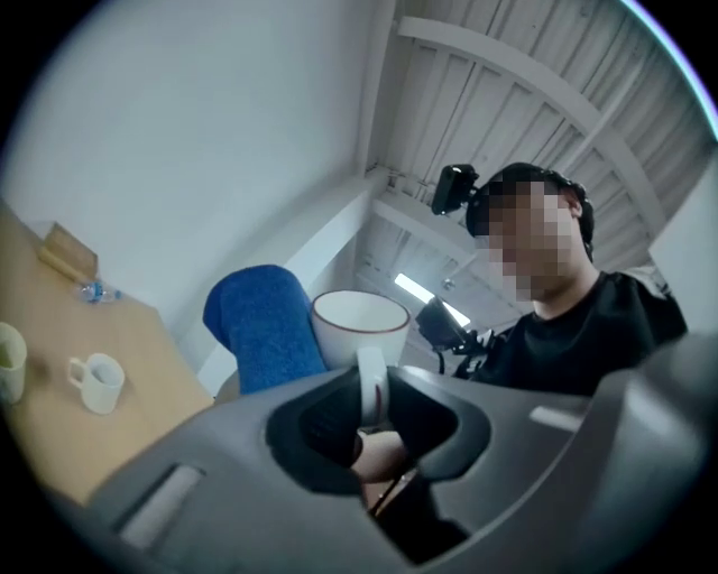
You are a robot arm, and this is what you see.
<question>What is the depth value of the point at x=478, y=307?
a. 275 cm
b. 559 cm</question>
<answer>a.</answer>
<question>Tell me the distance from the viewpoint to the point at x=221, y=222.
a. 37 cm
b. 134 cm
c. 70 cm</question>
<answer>c.</answer>
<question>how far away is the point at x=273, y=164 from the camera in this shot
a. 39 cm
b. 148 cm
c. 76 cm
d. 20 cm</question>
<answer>c.</answer>
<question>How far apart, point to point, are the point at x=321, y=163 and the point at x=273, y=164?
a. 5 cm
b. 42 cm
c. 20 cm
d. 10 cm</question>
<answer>b.</answer>
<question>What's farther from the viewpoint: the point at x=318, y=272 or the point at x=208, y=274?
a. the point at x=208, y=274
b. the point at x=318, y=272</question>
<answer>b.</answer>
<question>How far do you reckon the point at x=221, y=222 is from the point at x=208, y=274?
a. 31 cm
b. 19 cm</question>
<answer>a.</answer>
